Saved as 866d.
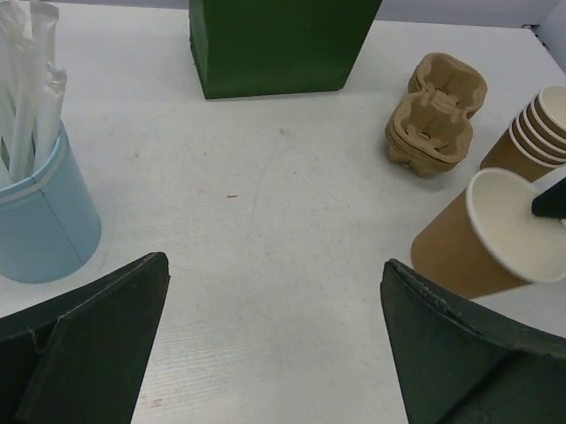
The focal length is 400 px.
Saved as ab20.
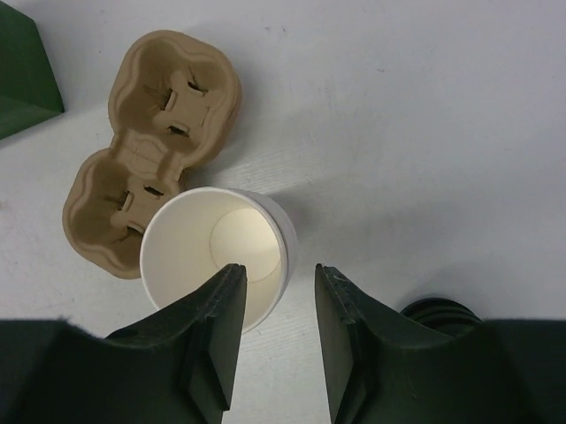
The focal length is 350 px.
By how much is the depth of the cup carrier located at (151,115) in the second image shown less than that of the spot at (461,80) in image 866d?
26.9 cm

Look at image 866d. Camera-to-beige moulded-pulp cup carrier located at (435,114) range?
Approximately 54.1 cm

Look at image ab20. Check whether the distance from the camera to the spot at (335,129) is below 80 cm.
Yep

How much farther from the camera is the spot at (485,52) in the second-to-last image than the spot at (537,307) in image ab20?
42.6 cm

